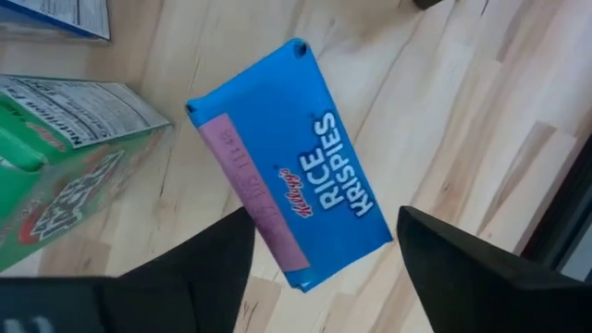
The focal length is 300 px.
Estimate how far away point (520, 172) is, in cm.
23.5
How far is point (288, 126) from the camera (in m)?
0.093
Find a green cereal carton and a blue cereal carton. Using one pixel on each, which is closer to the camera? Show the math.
Green cereal carton: at (83, 130), depth ≈ 11.3 cm
Blue cereal carton: at (265, 119), depth ≈ 9.2 cm
Depths: 9.2 < 11.3
Closer: blue cereal carton
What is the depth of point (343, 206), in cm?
10.4
